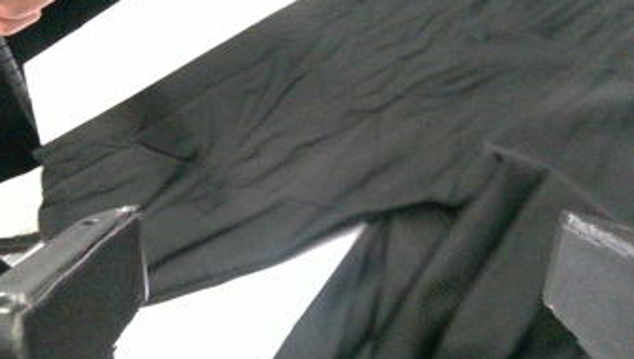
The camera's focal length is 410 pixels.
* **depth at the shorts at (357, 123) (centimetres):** 24.2
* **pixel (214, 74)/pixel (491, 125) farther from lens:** pixel (214, 74)
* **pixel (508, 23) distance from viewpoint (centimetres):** 24.9
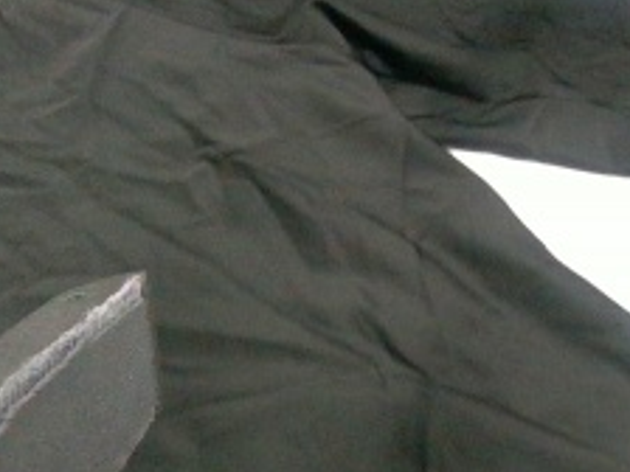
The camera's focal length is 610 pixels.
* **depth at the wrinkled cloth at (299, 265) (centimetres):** 22.6
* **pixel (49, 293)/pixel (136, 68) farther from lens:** pixel (136, 68)
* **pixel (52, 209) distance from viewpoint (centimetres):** 23.9
